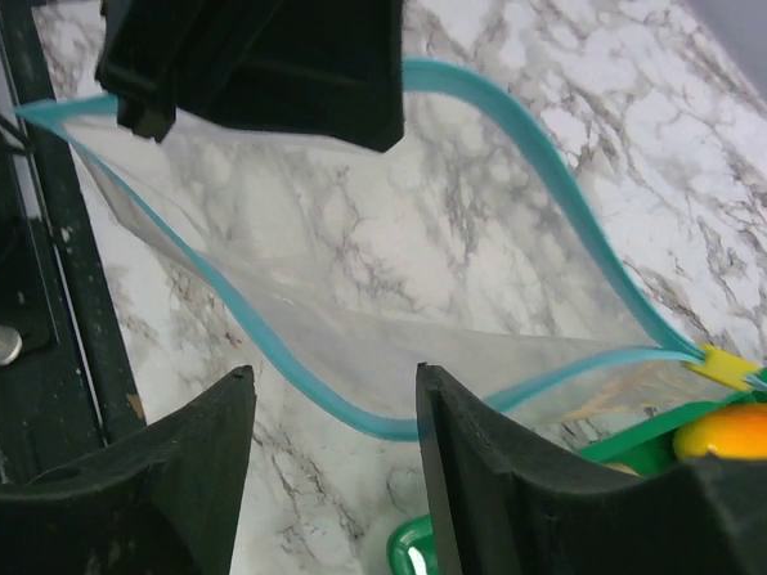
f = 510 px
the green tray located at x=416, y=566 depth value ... 31 centimeters
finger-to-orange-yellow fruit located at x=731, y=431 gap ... 36 centimeters
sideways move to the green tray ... right 4 centimeters
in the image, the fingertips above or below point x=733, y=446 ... above
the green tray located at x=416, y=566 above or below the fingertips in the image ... below
